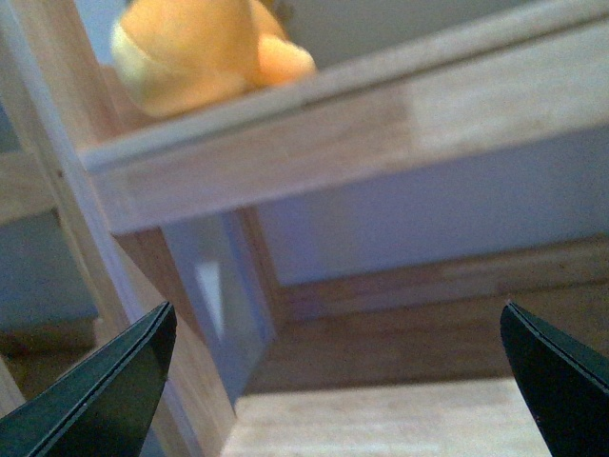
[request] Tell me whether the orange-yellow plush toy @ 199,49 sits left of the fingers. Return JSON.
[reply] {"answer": true}
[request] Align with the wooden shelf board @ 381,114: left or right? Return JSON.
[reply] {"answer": "right"}
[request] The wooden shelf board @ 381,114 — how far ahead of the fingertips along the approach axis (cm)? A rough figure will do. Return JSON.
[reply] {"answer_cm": 16}
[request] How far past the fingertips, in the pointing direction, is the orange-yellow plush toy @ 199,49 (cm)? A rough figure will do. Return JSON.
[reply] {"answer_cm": 21}
